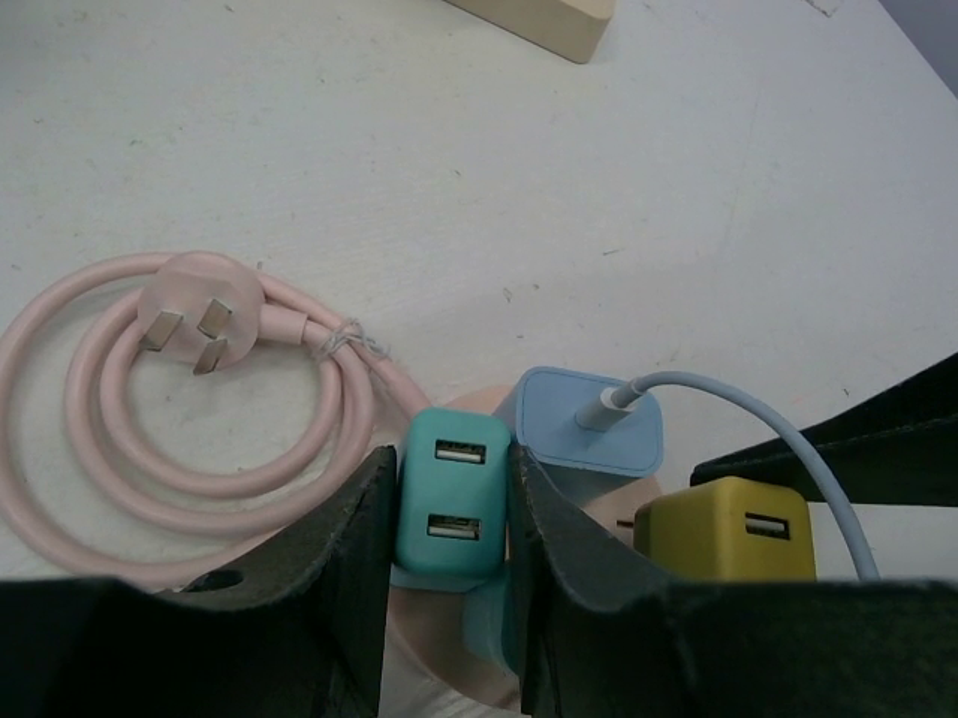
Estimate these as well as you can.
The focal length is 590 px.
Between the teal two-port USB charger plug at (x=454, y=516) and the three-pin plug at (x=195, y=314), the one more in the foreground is the teal two-port USB charger plug.
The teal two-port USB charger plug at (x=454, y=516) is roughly 2.4 cm across.
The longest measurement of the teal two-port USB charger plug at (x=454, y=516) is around 3.9 cm.
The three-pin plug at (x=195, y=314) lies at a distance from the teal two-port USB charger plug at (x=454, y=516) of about 10.6 cm.
